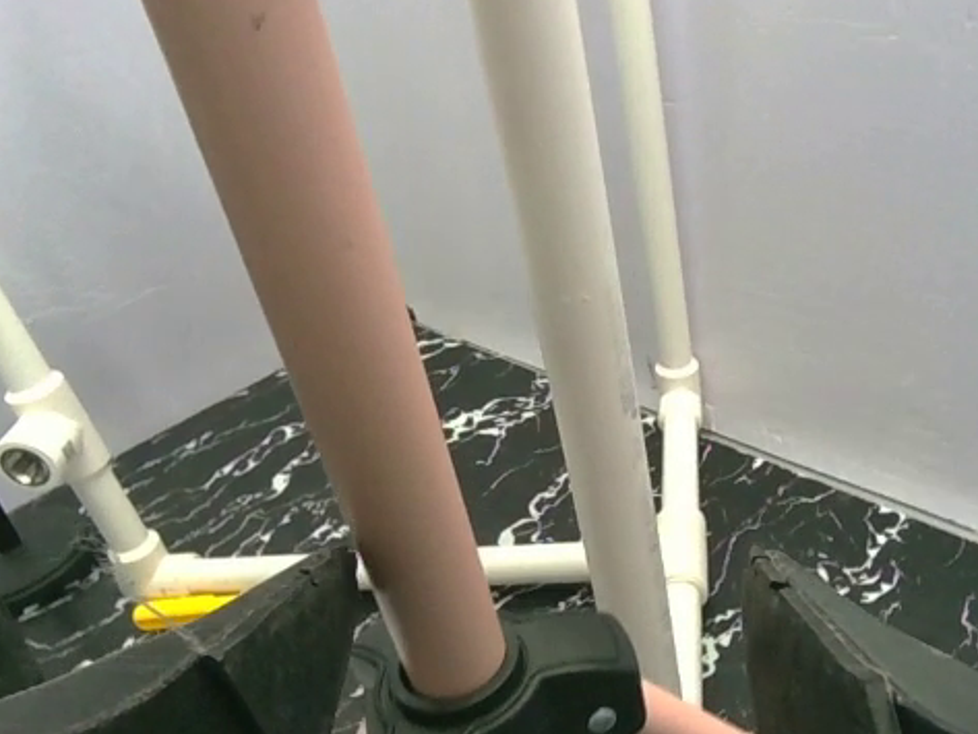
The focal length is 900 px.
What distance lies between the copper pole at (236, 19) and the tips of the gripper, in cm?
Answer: Around 8.9cm
